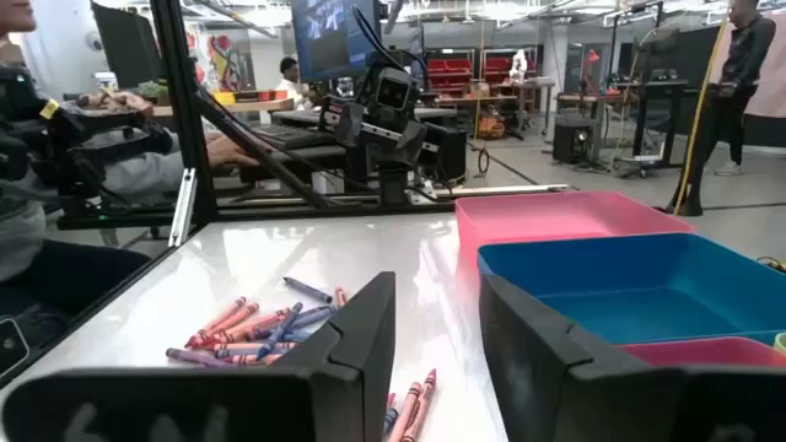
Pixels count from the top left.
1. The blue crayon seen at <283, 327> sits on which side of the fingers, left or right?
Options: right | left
left
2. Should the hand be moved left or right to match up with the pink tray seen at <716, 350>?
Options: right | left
right
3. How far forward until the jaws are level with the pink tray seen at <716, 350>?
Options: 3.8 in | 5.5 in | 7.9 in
3.8 in
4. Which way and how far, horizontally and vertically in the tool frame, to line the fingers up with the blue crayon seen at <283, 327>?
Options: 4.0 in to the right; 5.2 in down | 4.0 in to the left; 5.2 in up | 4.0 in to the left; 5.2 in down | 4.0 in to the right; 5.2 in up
4.0 in to the left; 5.2 in down
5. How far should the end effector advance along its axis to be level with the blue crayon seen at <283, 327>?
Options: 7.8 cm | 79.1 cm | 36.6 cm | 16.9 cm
16.9 cm
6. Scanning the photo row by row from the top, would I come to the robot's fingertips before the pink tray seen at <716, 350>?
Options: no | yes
yes
